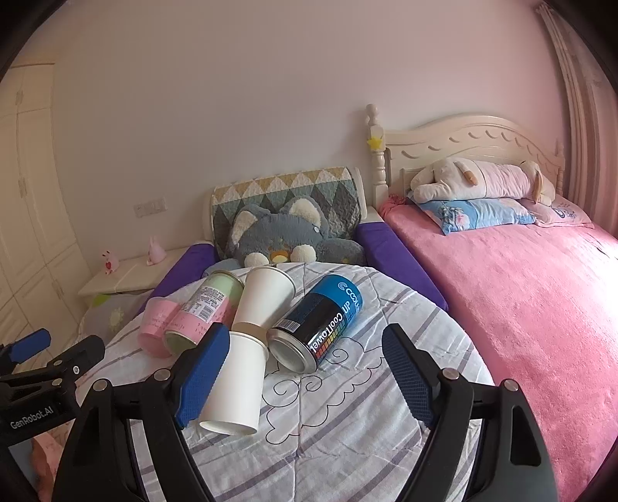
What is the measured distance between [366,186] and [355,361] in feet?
3.45

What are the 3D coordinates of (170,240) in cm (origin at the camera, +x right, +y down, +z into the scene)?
(-81.5, -14.8, 128.6)

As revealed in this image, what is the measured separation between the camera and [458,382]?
0.06 meters

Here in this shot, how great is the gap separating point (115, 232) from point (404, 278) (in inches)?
67.89

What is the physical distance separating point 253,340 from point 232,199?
36.30 inches

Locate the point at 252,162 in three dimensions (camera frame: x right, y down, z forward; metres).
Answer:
(-0.260, -0.512, 1.092)

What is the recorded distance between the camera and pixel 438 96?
882mm

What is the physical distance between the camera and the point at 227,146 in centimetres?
105.3

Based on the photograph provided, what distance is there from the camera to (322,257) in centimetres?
86.3

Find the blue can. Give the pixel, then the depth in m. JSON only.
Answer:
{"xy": [321, 323], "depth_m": 0.232}

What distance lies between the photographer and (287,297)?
0.30m

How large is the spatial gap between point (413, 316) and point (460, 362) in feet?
0.31

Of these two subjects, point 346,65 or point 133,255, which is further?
point 133,255

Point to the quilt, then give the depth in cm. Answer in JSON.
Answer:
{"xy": [348, 425], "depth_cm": 17.7}

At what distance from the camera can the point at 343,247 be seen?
83.8 centimetres

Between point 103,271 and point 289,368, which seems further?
point 103,271

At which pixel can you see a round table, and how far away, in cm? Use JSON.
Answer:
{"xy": [348, 444], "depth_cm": 16.0}

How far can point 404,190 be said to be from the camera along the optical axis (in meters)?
1.10

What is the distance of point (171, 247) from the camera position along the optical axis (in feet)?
4.29

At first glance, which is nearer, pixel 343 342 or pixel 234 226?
pixel 343 342
